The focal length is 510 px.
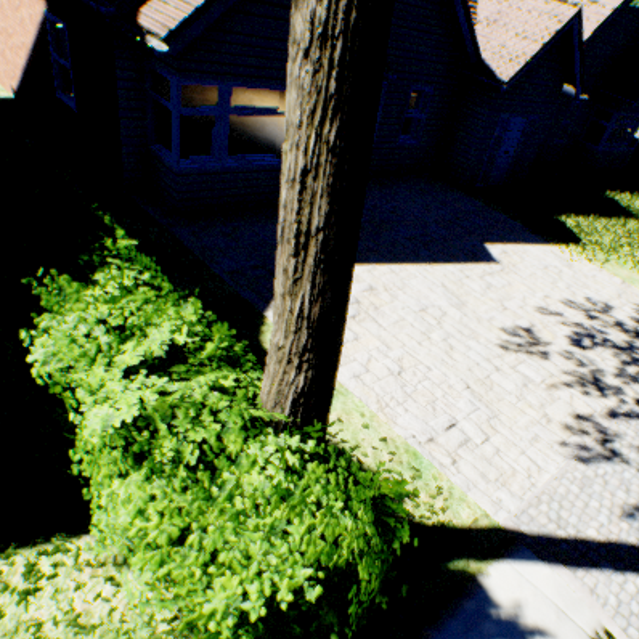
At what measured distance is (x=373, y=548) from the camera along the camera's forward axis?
3.10 metres

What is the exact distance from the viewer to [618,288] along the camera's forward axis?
42.6 feet

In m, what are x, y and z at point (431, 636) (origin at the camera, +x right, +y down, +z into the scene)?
(1.09, 3.11, 4.55)

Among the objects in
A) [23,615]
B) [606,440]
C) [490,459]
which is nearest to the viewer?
[23,615]

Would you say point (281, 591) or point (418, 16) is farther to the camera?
point (418, 16)

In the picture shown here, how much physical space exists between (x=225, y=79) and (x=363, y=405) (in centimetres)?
693

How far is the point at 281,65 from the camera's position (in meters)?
11.2

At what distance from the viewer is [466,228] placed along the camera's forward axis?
14313 mm

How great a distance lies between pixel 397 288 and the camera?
10663 millimetres

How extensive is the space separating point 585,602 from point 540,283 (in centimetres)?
860

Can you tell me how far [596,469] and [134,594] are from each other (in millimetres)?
6333

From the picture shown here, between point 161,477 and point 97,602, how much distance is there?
2.19 meters

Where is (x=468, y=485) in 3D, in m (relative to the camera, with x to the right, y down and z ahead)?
(1.98, 2.22, 6.41)

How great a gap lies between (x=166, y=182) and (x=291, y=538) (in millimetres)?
9798

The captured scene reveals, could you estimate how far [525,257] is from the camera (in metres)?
13.4

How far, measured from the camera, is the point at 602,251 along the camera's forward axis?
15021 mm

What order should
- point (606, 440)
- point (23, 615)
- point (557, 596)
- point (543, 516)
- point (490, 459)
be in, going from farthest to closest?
1. point (606, 440)
2. point (490, 459)
3. point (543, 516)
4. point (557, 596)
5. point (23, 615)

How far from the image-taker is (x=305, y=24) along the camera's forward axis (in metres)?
2.79

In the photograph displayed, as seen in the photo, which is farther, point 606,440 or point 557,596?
point 606,440

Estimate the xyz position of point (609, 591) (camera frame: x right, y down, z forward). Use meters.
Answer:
(3.37, 3.17, 5.25)

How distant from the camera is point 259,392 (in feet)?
14.5

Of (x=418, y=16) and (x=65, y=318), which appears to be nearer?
(x=65, y=318)

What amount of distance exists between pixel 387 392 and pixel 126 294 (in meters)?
4.15
